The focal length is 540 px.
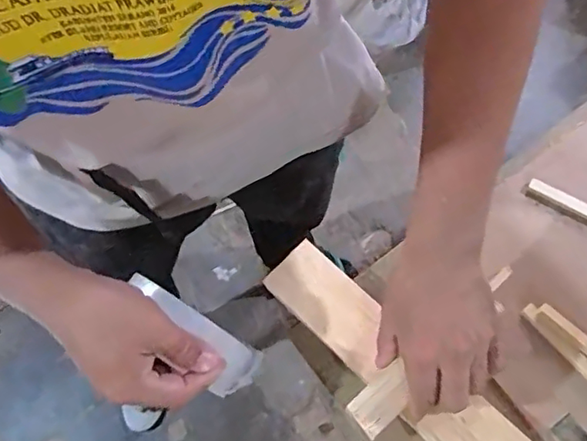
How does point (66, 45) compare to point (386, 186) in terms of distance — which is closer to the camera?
point (66, 45)

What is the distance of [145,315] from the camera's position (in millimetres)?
422

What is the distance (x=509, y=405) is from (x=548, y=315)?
9.4cm

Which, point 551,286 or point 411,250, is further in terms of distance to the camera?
point 551,286

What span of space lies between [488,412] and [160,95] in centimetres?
37.8

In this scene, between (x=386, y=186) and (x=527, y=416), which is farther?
(x=386, y=186)

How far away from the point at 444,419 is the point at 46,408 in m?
1.136

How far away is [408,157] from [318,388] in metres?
0.640

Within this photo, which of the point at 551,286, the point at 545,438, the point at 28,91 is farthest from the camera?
the point at 551,286

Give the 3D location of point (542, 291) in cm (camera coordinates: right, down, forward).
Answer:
(25.2, 7.1, 52.8)

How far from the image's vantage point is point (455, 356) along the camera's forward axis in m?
0.408

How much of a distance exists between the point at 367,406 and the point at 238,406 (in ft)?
2.965

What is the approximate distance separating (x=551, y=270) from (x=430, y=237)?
20.3 cm

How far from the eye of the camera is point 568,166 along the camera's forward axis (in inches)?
23.08

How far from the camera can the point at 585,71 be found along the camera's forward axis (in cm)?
145.4

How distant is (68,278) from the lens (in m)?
0.410

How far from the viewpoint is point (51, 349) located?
54.72 inches

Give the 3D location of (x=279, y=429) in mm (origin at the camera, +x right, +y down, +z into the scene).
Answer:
(-28, 474, 1269)

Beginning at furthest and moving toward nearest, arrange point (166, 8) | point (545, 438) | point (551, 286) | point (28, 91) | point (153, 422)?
point (153, 422)
point (551, 286)
point (545, 438)
point (28, 91)
point (166, 8)

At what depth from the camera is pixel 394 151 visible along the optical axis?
1.451 meters

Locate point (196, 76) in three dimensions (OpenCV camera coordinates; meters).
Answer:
(-0.054, -0.082, 0.311)

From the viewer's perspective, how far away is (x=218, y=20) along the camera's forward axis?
0.280 metres

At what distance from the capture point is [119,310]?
16.41 inches
